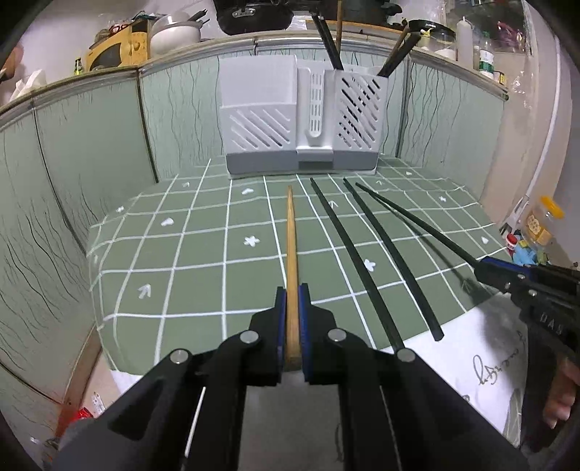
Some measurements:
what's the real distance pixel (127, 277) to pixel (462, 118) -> 0.896 meters
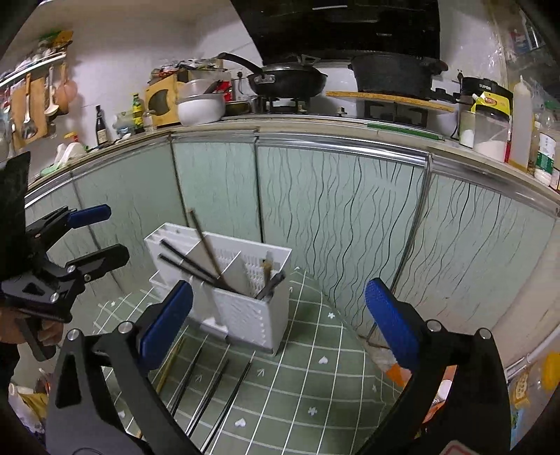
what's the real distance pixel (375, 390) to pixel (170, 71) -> 1.428 meters
